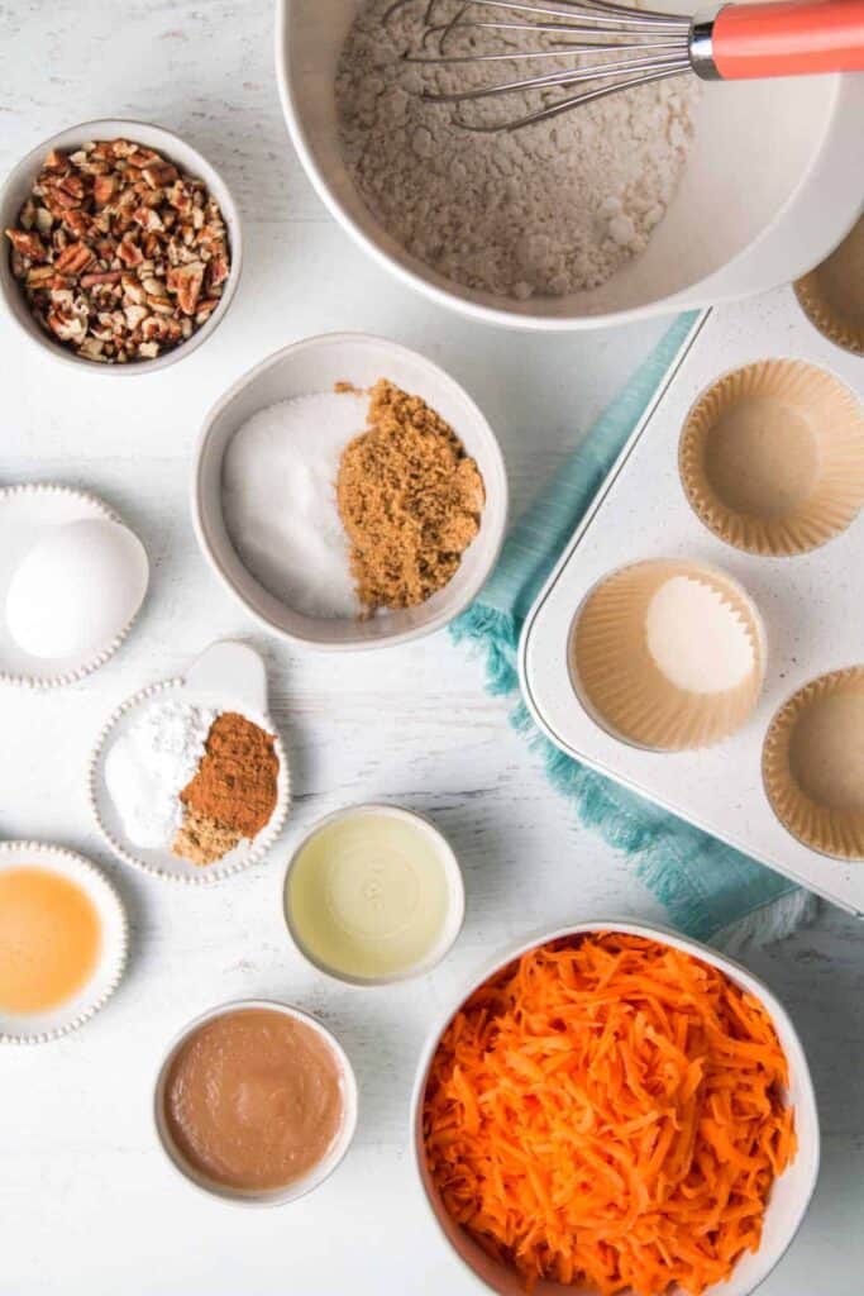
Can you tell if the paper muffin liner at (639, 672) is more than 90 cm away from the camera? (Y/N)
N.
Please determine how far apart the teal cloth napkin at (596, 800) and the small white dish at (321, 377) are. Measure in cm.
About 19.0 cm.
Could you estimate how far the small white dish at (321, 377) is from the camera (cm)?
About 70.5 cm.
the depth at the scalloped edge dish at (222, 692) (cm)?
About 72.6 cm.
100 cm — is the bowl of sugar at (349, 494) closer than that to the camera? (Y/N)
Y.
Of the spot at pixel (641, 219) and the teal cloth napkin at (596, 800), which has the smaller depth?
The spot at pixel (641, 219).
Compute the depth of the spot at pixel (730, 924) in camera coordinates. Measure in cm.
About 72.6 cm.
